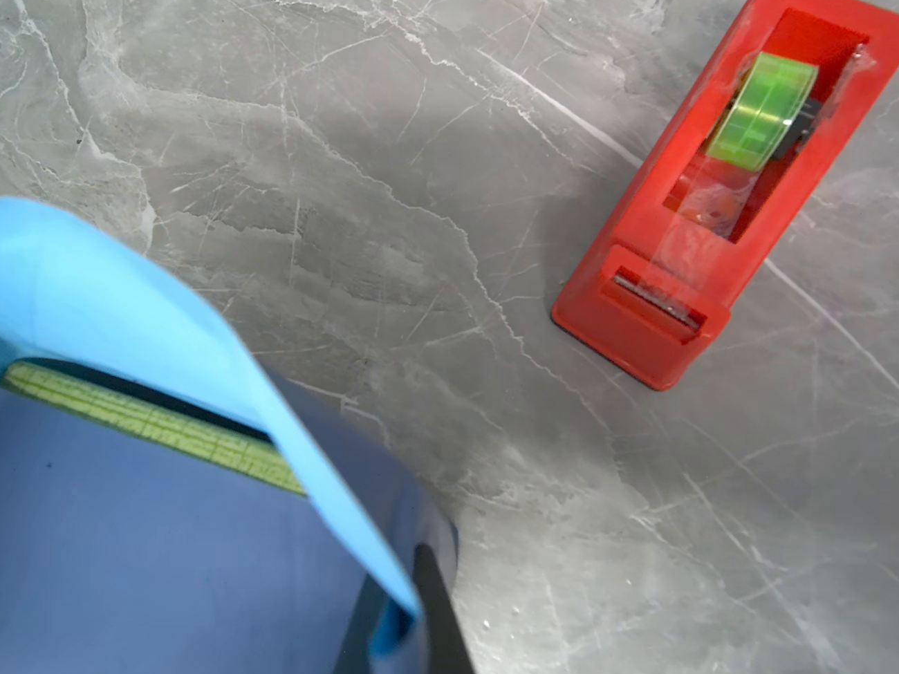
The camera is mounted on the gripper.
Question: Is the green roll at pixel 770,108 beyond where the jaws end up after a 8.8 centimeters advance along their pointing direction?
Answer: Yes.

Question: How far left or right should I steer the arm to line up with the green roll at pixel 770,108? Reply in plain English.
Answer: 13.4 centimeters right or so.

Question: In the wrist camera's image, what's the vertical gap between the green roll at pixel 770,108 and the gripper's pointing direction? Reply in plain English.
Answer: Offset is 7.2 centimeters up.

